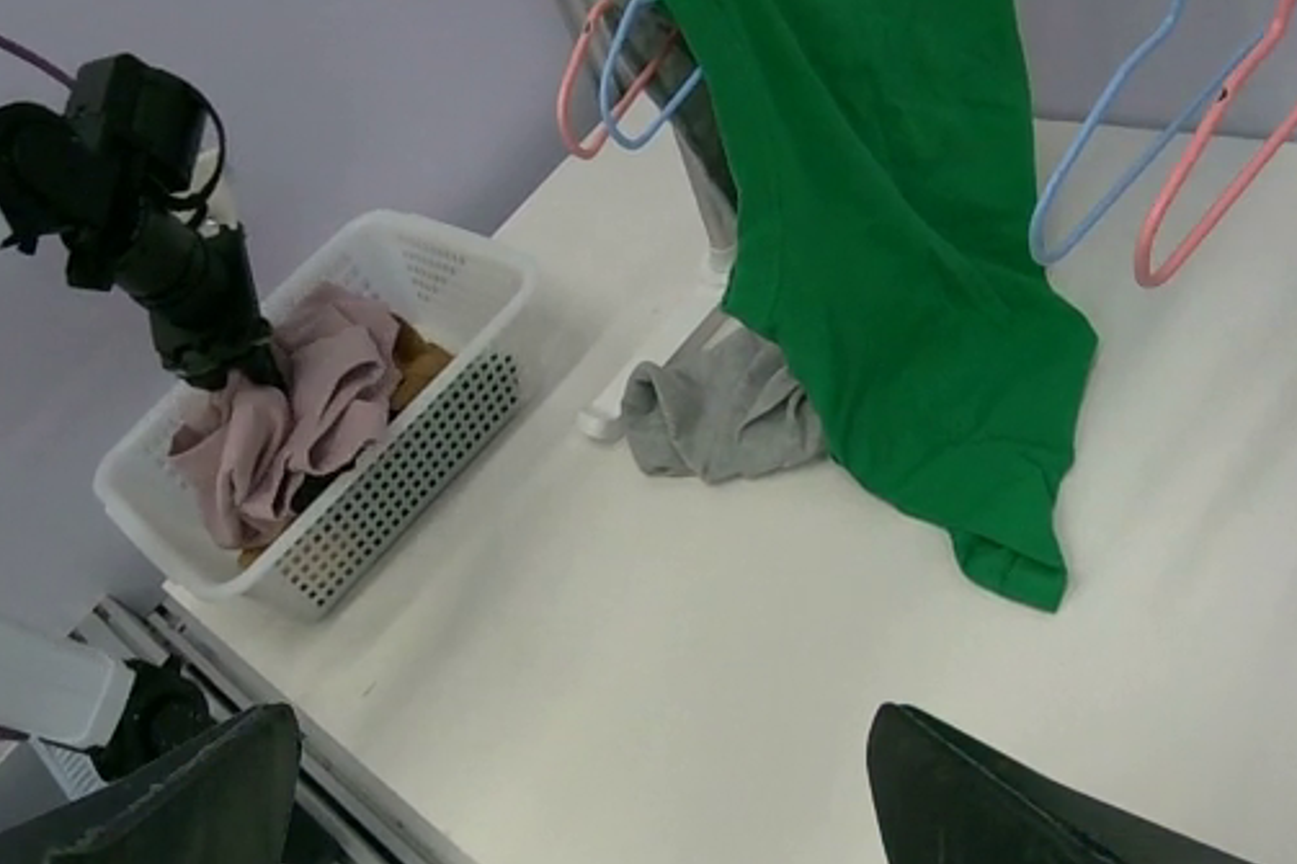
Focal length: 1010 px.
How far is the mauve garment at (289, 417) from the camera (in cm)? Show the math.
Physical span ≈ 19.4 cm
Opposite edges: (200, 501), (396, 318)
Span in pixels = √((396 − 200)² + (501 − 318)²) = 268 px
Distance = focal length × physical span ÷ span in pixels = 1010 × 19.4 ÷ 268 = 73.1 cm
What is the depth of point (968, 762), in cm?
11.2
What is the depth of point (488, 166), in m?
1.020
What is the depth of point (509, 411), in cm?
80.9
